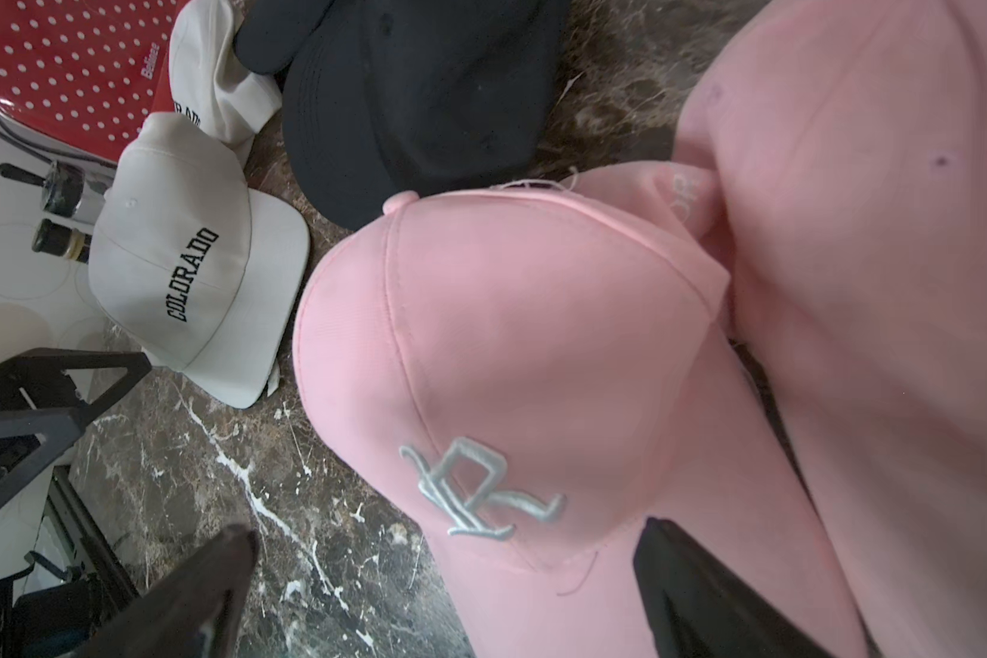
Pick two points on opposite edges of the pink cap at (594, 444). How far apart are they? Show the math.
Physical size ≈ 13.5 cm
Edge pixels: (400, 508), (753, 393)
Size in pixels = √((753 - 400)² + (508 - 393)²) = 371 px
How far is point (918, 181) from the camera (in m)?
0.105
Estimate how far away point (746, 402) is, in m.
0.149
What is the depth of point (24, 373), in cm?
28.8
